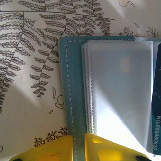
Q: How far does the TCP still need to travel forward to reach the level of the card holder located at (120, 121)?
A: about 13 mm
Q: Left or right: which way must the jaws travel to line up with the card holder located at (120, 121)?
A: right
